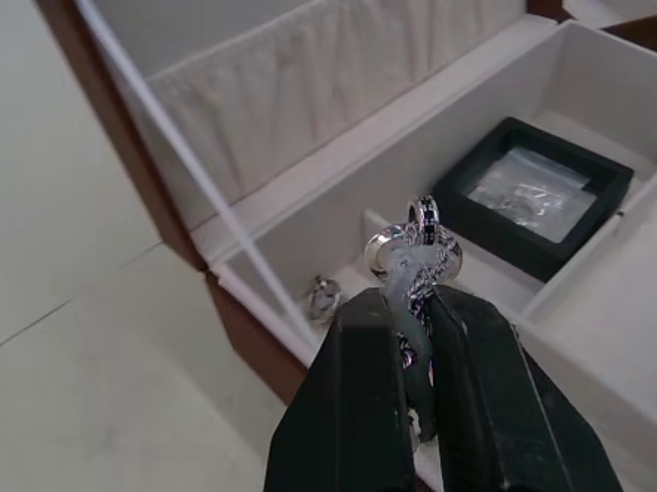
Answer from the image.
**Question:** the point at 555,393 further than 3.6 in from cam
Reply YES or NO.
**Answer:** NO.

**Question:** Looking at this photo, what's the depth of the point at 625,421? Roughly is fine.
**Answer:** About 7 in.

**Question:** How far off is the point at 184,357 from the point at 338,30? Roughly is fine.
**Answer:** I get 6 in.

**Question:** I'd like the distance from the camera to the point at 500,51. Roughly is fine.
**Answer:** That's 11 in.

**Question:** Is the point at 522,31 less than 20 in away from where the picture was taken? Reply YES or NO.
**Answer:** YES.

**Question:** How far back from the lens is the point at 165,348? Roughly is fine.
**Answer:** Its depth is about 10 in.

